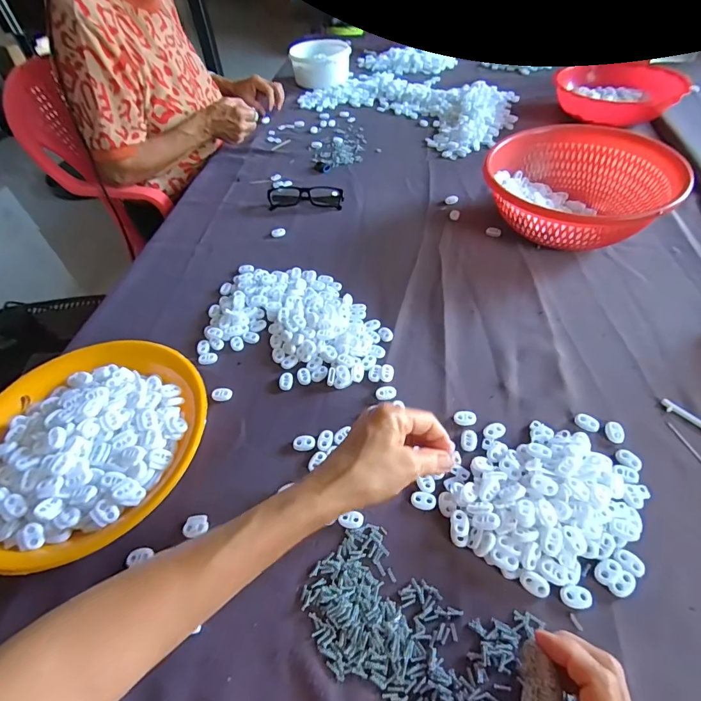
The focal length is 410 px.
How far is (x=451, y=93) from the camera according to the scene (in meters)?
1.016

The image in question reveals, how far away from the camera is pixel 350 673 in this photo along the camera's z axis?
0.984 feet

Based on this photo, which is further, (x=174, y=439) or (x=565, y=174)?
(x=565, y=174)

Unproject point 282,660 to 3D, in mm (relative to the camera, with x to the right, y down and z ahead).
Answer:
(-52, 235, 308)

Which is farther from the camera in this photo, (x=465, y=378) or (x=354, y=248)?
(x=354, y=248)

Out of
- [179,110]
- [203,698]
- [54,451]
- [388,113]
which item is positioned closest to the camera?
[203,698]

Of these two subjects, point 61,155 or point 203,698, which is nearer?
point 203,698

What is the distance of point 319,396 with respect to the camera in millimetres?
466

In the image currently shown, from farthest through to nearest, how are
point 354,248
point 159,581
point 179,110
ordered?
point 179,110 → point 354,248 → point 159,581

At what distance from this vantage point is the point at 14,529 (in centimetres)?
35.4

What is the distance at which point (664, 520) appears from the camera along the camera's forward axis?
0.357 meters

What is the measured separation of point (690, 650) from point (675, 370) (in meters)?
0.279

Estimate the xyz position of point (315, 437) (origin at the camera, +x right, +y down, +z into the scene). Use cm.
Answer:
(-3.7, 9.1, 42.7)

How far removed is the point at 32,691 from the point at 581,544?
0.377 meters

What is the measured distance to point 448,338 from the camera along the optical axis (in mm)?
506

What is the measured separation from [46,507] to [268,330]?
289 millimetres

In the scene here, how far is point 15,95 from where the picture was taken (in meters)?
0.821

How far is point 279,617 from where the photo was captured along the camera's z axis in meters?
0.327

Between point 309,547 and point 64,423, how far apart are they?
10.61 inches

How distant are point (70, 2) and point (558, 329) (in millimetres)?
895

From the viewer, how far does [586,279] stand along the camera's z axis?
56.7 cm

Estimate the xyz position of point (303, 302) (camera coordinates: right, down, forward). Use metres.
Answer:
(-0.063, -0.064, 0.544)

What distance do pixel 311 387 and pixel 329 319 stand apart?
0.309 feet
